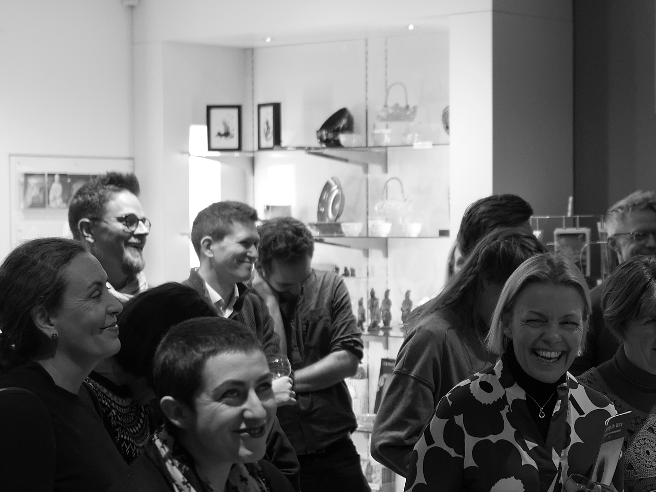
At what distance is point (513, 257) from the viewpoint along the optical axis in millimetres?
3665

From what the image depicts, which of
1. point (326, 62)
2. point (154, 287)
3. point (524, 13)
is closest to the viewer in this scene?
point (154, 287)

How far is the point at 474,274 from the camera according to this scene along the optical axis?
12.3 feet

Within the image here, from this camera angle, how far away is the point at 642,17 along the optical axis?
720 cm

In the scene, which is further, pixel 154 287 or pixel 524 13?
pixel 524 13

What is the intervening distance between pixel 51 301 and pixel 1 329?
0.17 meters

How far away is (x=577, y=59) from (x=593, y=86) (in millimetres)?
164

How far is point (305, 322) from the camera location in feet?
17.8

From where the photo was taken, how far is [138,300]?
2.85 metres

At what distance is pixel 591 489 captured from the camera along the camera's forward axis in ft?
9.60

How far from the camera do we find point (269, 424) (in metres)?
2.46

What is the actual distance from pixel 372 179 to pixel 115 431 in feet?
17.3

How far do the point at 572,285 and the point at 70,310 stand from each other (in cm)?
102

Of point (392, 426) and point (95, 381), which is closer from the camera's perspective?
point (95, 381)

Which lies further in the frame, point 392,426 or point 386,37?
point 386,37

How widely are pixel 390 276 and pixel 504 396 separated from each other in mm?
4992

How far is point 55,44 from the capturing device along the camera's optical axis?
849 cm

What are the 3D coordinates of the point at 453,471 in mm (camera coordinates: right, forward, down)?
(251, 3009, 455)

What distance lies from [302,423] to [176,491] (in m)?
3.05

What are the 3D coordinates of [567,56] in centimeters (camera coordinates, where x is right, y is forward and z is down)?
(119, 743, -94)

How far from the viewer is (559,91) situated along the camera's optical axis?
738cm

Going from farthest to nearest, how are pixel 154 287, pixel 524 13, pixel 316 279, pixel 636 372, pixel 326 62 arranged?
pixel 326 62
pixel 524 13
pixel 316 279
pixel 636 372
pixel 154 287

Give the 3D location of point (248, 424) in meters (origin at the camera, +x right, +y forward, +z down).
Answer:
(-0.12, 2.39, 0.28)
